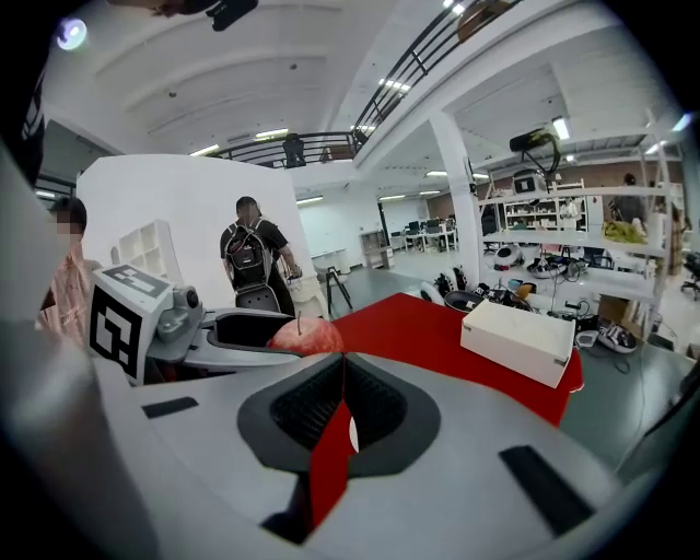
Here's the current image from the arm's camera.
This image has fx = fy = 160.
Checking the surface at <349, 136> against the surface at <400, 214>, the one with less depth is the surface at <349, 136>.
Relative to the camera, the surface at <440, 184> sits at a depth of 521 cm.
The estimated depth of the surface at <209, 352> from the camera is 10 cm.
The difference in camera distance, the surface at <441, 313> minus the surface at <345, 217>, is -430 cm.
